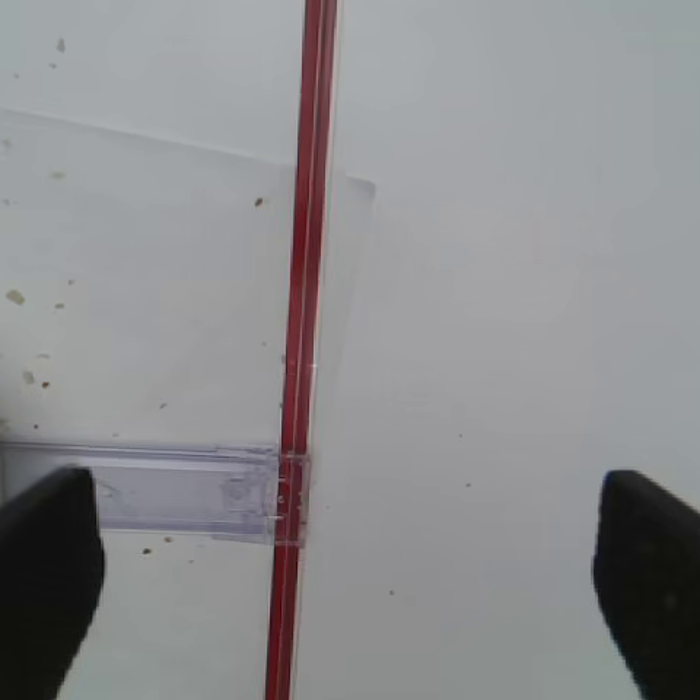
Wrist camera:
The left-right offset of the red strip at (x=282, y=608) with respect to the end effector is 0.03 m to the left.
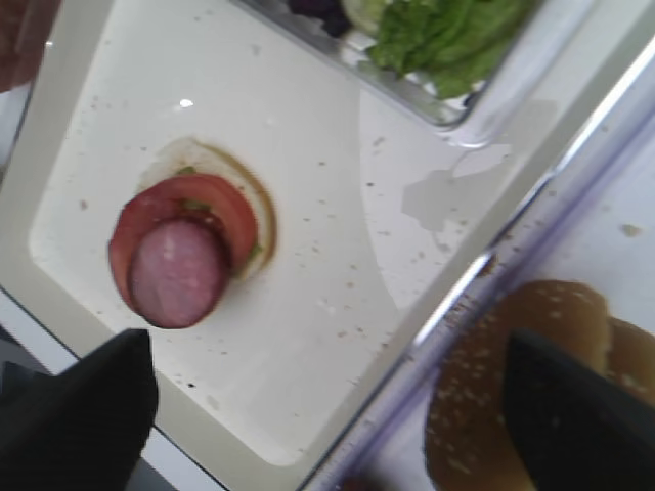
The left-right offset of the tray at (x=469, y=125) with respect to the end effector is 0.06 m to the right.
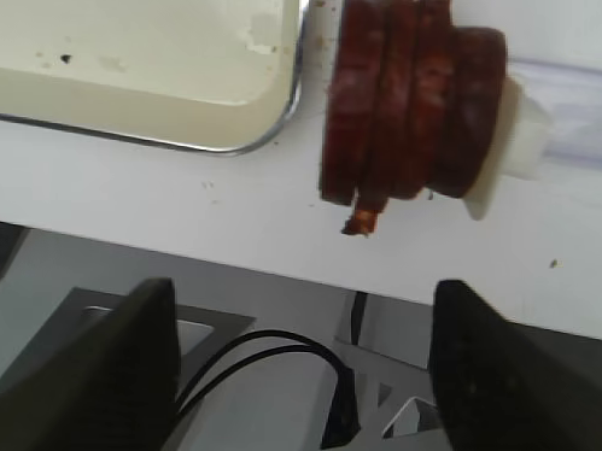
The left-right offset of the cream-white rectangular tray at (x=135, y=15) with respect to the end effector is 0.06 m to the left.
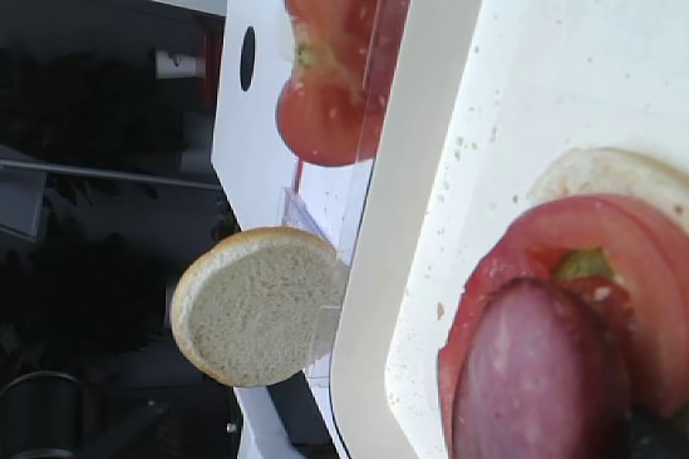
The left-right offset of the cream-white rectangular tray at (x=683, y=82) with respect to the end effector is 0.07 m to the right.
